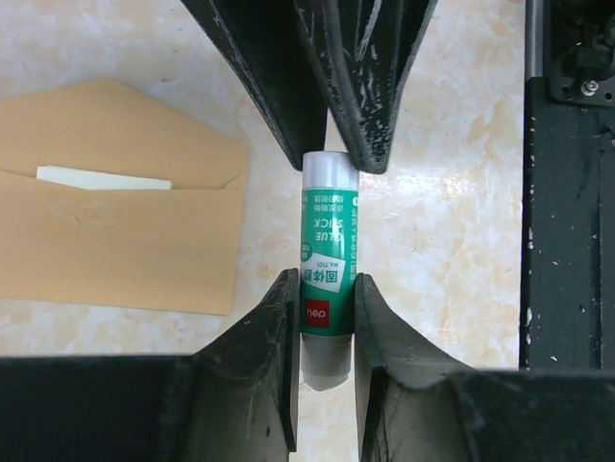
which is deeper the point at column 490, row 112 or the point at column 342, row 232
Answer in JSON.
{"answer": "point at column 490, row 112"}
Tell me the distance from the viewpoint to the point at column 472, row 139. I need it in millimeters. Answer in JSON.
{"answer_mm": 345}
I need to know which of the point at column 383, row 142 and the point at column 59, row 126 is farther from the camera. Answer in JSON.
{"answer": "point at column 59, row 126"}
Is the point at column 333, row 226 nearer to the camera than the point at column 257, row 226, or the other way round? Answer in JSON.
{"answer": "point at column 333, row 226"}
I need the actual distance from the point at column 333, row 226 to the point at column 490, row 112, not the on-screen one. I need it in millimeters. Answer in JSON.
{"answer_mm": 283}
